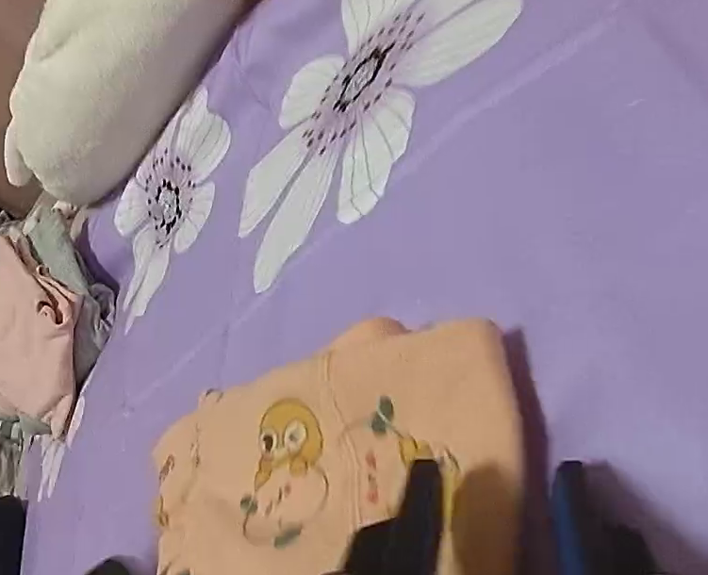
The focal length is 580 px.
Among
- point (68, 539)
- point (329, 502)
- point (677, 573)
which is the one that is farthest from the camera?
point (68, 539)

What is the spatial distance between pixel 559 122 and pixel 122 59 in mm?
444

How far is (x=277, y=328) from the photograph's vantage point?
27.8cm

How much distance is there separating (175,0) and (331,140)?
25.1 centimetres

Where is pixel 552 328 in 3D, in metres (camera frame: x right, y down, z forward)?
(0.053, 0.011, 0.150)

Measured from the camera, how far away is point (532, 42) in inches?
8.89

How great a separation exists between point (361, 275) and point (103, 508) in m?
0.315

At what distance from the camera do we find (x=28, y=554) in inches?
25.44

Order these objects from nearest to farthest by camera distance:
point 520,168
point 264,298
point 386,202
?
point 520,168 < point 386,202 < point 264,298

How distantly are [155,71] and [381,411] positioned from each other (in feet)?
1.527

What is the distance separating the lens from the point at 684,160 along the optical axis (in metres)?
0.139

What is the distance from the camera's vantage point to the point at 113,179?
2.059 feet

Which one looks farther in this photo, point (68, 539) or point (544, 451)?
point (68, 539)

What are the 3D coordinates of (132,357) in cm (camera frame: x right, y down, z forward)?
(-19.6, 5.6, 48.2)

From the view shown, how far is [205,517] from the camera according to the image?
0.210 metres

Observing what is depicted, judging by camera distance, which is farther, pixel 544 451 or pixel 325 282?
pixel 325 282

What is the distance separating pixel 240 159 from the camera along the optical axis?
0.468 metres

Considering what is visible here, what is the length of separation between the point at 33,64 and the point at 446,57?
1.556 ft

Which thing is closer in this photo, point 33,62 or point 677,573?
point 677,573

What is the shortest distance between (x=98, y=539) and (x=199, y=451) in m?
0.243

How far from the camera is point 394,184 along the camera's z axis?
254mm

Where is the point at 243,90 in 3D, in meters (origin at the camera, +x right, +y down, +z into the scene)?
(-0.102, -0.169, 0.481)

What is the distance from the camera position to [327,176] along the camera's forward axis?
0.314 metres
